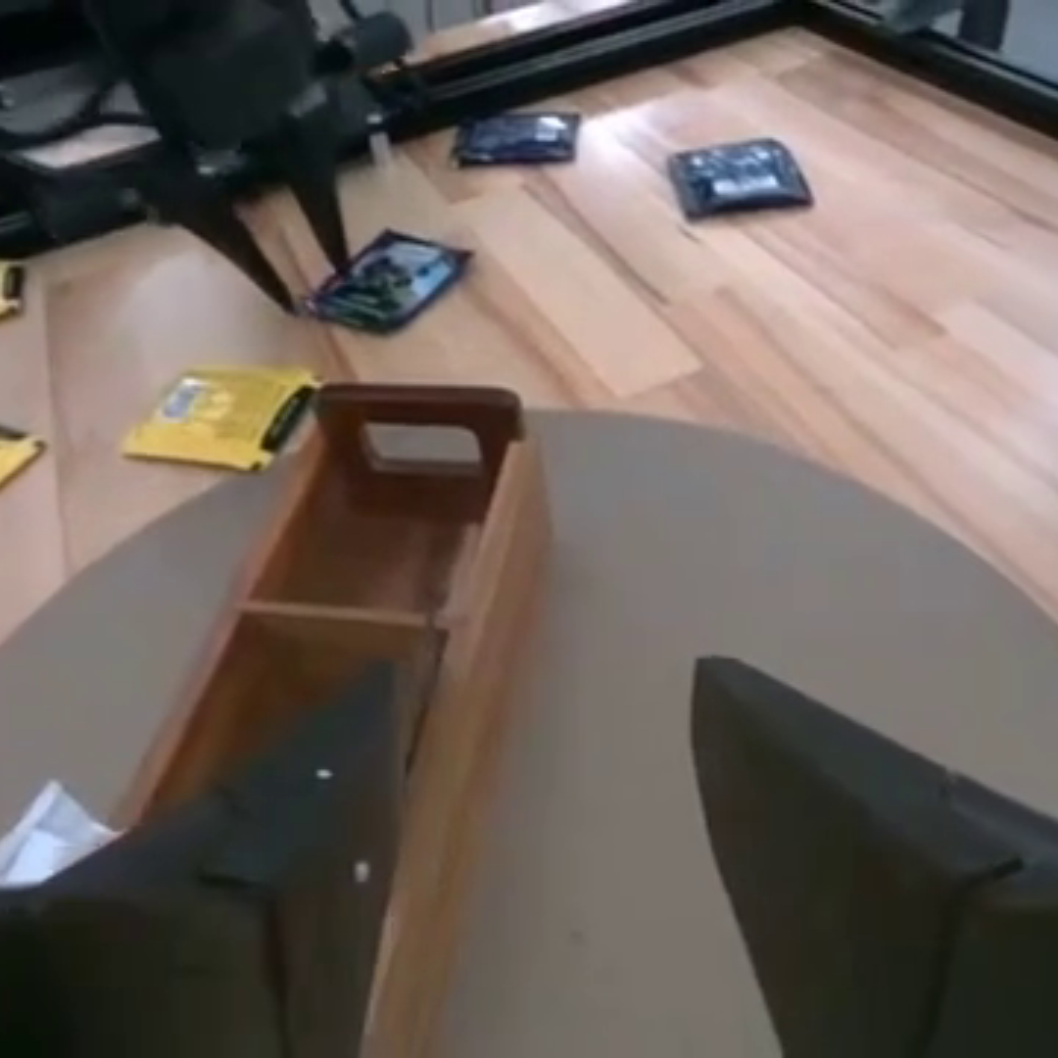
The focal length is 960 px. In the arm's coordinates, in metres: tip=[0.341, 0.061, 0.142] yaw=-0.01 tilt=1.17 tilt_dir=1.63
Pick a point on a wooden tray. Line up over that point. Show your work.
Wooden tray: at (395, 568)
Going straight down, the gripper lands: below the image
Gap right in the image ≈ -0.060 m
Gap up in the image ≈ 0.164 m
Image right, in the arm's axes = (cos(yaw), sin(yaw)) = (cos(-0.01), sin(-0.01)) = (1.000, -0.010)
Image up, in the arm's axes = (-sin(yaw), cos(yaw)) = (0.010, 1.000)
Move = gap right × image right + gap up × image up = -0.060 × (1.000, -0.010) + 0.164 × (0.010, 1.000) = (-0.058, 0.165) m
Goal = tip + move = (0.341, 0.061) + (-0.058, 0.165) = (0.283, 0.226) m
Length of the move = √((-0.058)² + 0.165²) = 0.175 m
Lined up before moving (within 0.02 m)? 0.175 ≥ 0.02, so no
